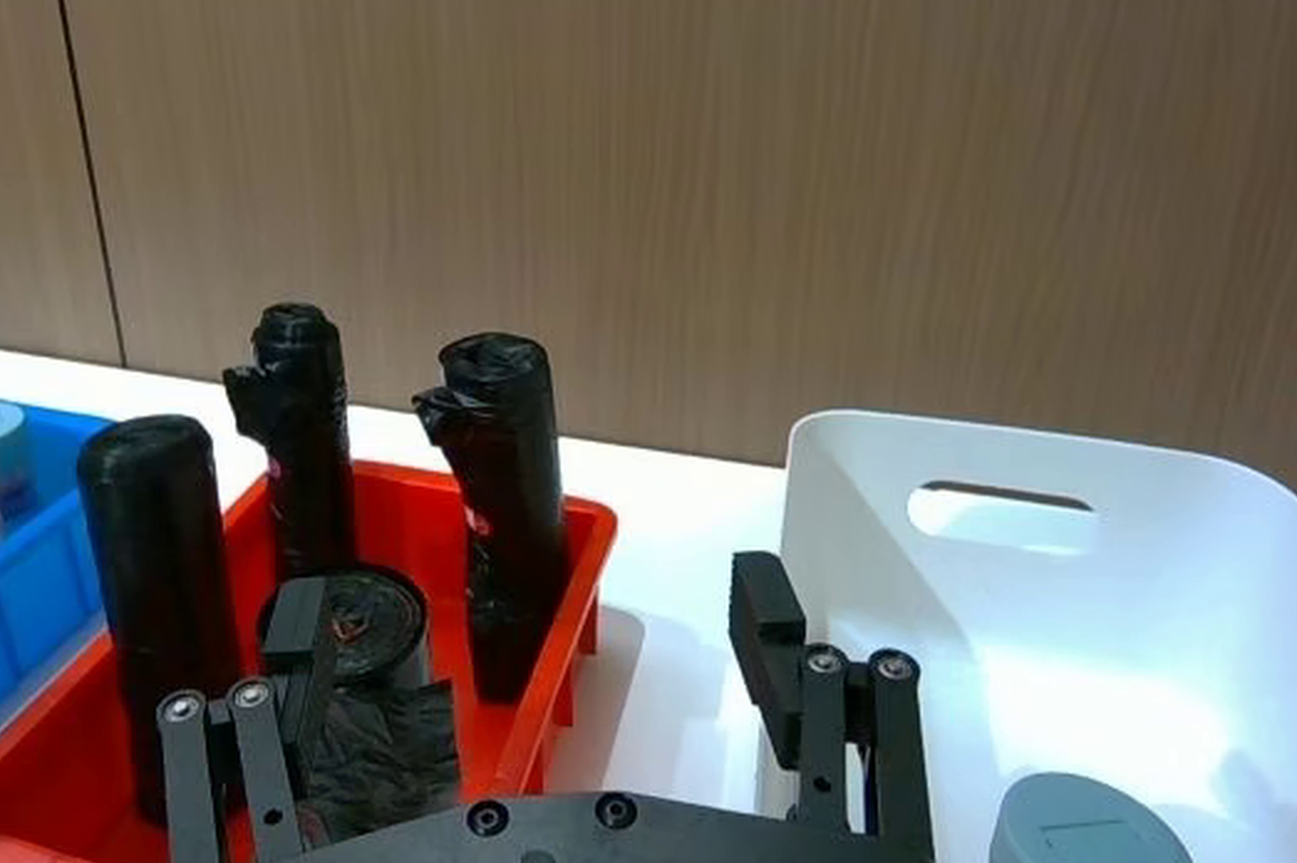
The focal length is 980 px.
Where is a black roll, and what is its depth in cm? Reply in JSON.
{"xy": [147, 472], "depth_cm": 32.5}
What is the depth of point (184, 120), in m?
0.67
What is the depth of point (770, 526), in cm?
56.8
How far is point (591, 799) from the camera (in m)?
0.11
